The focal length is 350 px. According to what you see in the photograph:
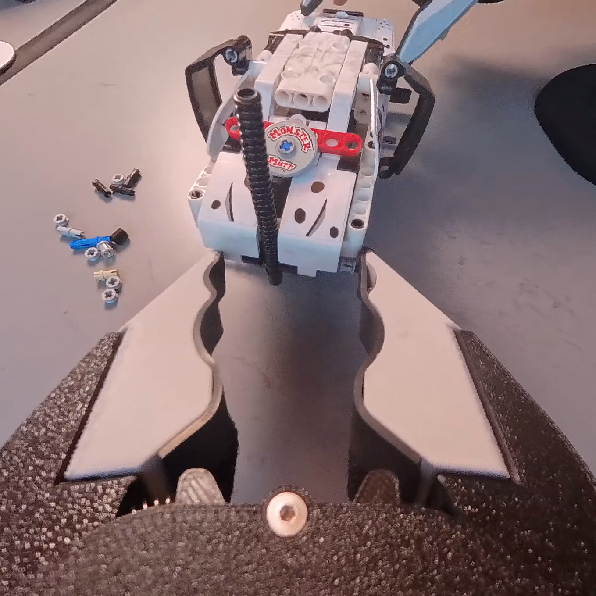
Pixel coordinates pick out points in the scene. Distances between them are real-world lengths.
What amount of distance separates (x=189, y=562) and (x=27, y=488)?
33mm

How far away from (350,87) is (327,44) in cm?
4.1

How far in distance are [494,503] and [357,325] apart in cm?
13.1

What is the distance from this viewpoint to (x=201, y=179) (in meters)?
0.148

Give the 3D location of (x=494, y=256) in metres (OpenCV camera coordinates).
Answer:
(0.115, -0.025, 0.207)

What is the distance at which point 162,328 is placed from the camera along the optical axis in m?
0.094

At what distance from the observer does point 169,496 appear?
0.218 ft

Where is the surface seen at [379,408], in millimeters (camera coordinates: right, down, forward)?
(17, 23, 73)

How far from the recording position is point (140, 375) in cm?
8.0

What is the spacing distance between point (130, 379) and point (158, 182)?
197 millimetres

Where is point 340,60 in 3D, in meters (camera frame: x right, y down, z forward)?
(0.019, -0.106, 0.155)

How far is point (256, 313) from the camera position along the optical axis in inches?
7.55

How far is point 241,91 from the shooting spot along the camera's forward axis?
3.54 inches

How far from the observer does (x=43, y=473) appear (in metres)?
0.061

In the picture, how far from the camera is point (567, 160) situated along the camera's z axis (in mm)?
241

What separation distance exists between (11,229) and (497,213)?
307mm

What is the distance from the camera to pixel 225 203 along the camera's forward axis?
5.41 inches
